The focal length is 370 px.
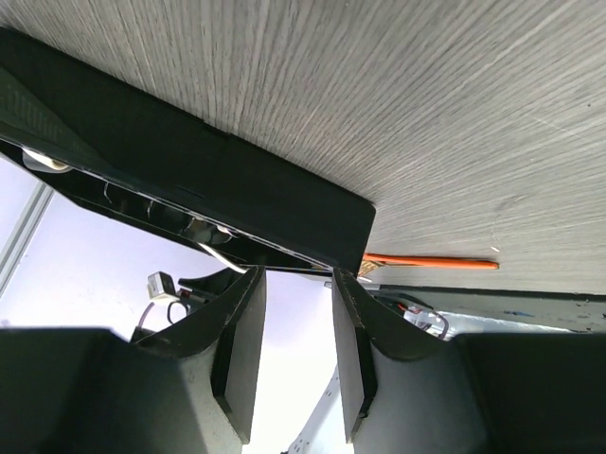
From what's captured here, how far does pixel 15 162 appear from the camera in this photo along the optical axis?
24.3 cm

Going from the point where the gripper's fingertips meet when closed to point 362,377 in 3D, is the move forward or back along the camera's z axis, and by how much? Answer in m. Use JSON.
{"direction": "back", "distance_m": 0.078}

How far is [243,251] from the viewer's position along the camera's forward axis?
1.487 feet

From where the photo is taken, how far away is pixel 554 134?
12.3 cm

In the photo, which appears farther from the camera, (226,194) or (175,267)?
(175,267)

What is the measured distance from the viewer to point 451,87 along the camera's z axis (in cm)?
11.9

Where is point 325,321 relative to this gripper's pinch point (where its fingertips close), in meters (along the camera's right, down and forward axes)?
(0.059, 0.239, 0.859)

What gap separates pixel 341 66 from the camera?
127mm

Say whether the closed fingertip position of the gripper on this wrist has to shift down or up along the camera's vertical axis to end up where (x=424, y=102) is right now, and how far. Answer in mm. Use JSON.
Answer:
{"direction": "up", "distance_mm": 62}

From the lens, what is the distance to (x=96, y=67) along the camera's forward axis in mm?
189

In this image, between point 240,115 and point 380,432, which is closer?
point 380,432

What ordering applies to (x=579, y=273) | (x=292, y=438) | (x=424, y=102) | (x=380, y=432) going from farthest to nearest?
(x=292, y=438) → (x=579, y=273) → (x=424, y=102) → (x=380, y=432)

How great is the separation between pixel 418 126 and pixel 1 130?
18.8 cm

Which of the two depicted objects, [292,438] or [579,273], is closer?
[579,273]

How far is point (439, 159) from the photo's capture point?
16.4 cm

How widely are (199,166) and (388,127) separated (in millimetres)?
106

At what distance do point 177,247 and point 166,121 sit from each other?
0.768 metres

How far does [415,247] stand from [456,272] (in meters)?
0.072

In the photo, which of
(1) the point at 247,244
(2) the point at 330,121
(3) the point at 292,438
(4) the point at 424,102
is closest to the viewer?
(4) the point at 424,102

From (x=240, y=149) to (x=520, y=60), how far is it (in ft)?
0.493

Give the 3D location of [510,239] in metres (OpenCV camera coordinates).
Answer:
(0.128, 0.008, 0.229)

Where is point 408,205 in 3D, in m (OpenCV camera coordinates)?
(0.065, -0.013, 0.231)

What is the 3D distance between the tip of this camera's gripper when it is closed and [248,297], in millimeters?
46

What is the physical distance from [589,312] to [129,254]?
2.892 ft

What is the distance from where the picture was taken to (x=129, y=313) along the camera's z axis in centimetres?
88.0

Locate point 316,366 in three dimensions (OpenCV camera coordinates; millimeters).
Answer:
(33, 375, 990)

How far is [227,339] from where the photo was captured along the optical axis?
7.7 cm
